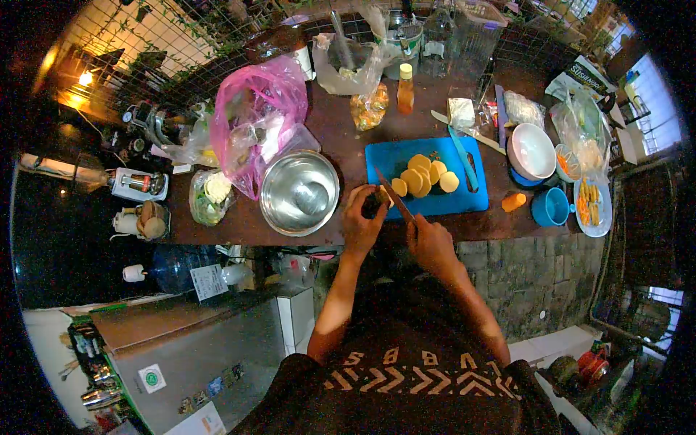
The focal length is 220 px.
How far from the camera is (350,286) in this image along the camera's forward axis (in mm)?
440

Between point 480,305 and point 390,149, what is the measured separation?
1.384 feet

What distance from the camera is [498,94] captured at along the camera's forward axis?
0.458m

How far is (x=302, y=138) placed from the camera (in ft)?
1.854

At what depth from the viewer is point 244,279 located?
1.083 meters

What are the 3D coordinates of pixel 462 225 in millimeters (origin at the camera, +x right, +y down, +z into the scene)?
(260, 2, 478)

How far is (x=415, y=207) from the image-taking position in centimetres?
51.2

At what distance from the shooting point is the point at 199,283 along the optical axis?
2.750ft

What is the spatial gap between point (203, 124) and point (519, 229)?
963mm

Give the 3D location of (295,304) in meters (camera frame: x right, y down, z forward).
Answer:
(-0.319, 0.457, 1.185)

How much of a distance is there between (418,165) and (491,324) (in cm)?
40.6

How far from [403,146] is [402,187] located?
11.2 centimetres

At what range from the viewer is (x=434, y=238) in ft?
1.387

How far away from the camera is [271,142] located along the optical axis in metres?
0.565

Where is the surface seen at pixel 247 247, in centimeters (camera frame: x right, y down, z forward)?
(-53.0, 11.8, 104.9)

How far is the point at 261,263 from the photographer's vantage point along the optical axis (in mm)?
1118
